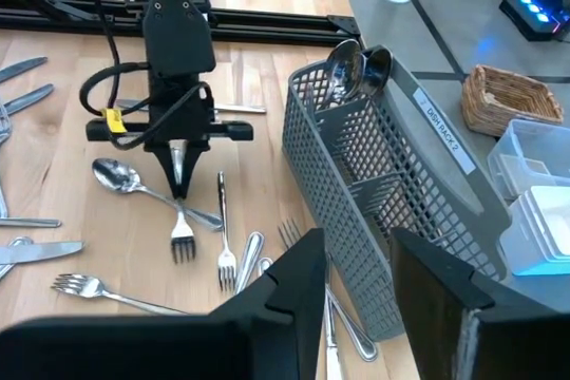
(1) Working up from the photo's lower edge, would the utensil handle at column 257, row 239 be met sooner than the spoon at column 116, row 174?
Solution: yes
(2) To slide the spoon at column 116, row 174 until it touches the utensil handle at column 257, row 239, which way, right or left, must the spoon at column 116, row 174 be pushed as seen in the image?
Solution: right
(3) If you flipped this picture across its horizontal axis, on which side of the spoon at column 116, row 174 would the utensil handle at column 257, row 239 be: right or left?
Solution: right
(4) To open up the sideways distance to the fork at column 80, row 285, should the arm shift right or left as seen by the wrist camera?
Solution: right
